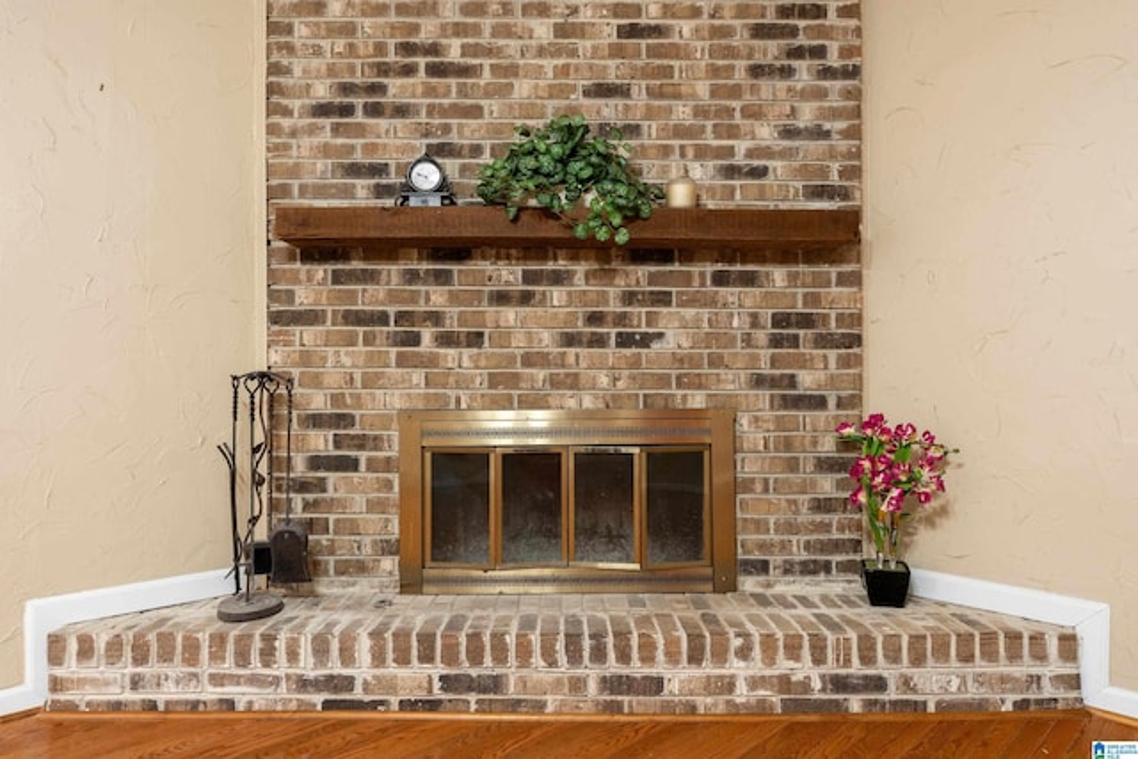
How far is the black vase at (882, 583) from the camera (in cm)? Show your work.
Opposite edges: (860, 577), (910, 577)
True span ≈ 15.8 cm
Span in the image = 910 − 860 = 50 px
Focal length ≈ 650 px
Distance from the camera = focal length × true span ÷ span in the image = 650 × 15.8 ÷ 50 = 205.4 cm
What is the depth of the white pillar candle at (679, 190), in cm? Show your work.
Opposite edges: (681, 175), (682, 208)
True span ≈ 11.0 cm
Span in the image = √((682 − 681)² + (208 − 175)²) = 33 px
Distance from the camera = focal length × true span ÷ span in the image = 650 × 11.0 ÷ 33 = 216.7 cm
